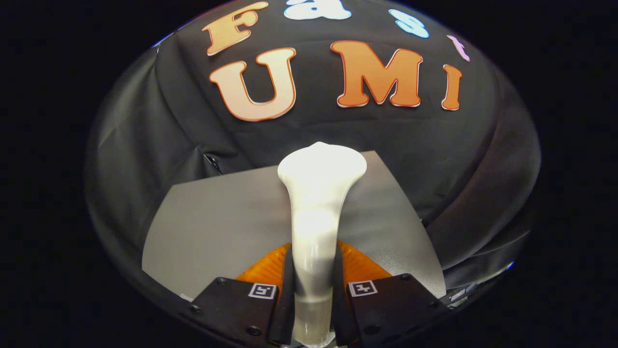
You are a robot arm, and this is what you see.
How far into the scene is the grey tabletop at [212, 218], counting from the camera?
180 mm.

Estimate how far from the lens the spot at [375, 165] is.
227 mm.

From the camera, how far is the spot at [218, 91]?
463 mm.

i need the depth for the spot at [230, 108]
538 mm.

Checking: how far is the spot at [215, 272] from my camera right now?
116 mm.

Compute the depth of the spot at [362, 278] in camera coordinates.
72 mm.

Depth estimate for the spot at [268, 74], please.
449 mm.

